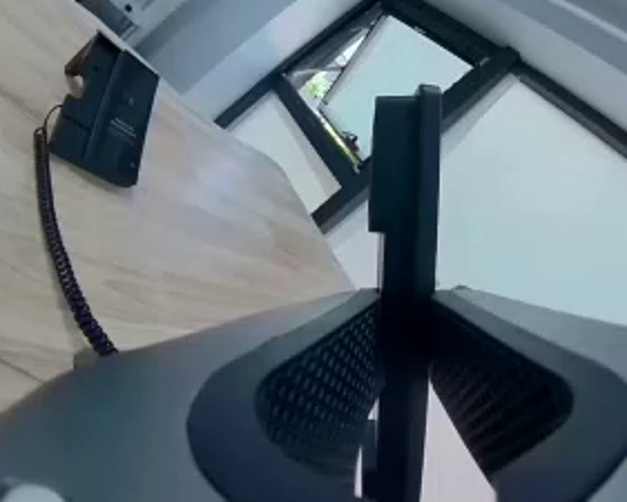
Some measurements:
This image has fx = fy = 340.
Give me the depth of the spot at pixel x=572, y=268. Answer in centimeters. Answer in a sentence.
The spot at pixel x=572, y=268 sits about 97.4cm away.
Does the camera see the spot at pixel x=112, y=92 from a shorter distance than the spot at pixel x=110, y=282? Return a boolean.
false
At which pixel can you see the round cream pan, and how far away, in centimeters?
No round cream pan in view, so I can't say.
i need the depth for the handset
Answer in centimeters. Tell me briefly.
10.8cm, roughly.
